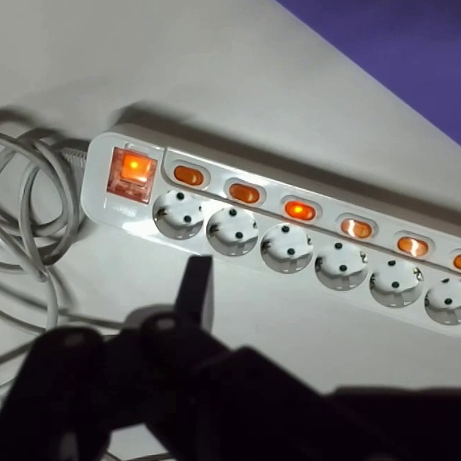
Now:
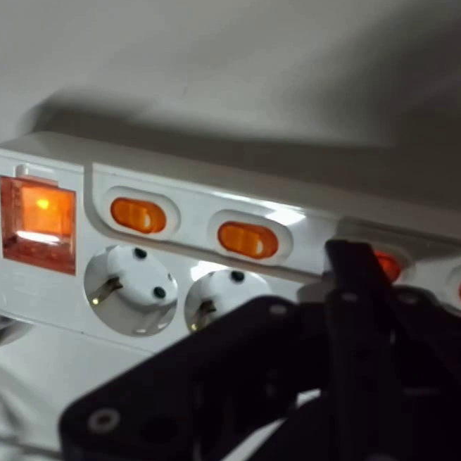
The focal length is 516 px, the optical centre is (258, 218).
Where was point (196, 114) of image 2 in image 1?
[218, 124]
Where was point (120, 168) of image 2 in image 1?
[181, 150]
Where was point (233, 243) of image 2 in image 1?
[236, 194]
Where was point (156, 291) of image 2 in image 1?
[185, 217]
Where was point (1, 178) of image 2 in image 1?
[115, 148]
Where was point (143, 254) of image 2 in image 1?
[182, 197]
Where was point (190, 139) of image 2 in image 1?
[212, 137]
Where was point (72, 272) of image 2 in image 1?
[146, 202]
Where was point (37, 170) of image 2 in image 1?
[136, 147]
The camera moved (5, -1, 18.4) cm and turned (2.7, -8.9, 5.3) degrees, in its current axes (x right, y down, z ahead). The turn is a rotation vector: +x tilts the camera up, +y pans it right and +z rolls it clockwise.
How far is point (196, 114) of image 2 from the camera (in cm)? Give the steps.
In image 1: (218, 124)
Lens distortion: small
With the camera's turn undone = (218, 124) rotated by (-2.7, 8.9, -5.3) degrees = (291, 149)
Parallax in x = 291 - 196 = 95 px
Pixels from centre = 291 - 258 = 33 px
Depth = (focal length · move right - pixels from centre · move ahead) / parallax = (516 · 5 - 33 · 18.4) / 95 = (2580 - 607.2) / 95 = 1972.8 / 95 = 20.8 cm
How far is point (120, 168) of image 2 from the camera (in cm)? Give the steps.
In image 1: (181, 150)
Lens distortion: small
With the camera's turn undone = (181, 150) rotated by (-2.7, 8.9, -5.3) degrees = (257, 179)
Parallax in x = 257 - 120 = 137 px
Pixels from centre = 257 - 258 = -1 px
Depth = (focal length · move right - pixels from centre · move ahead) / parallax = (516 · 5 - (-1) · 18.4) / 137 = (2580 - (-18.4)) / 137 = 2598.4 / 137 = 19.0 cm
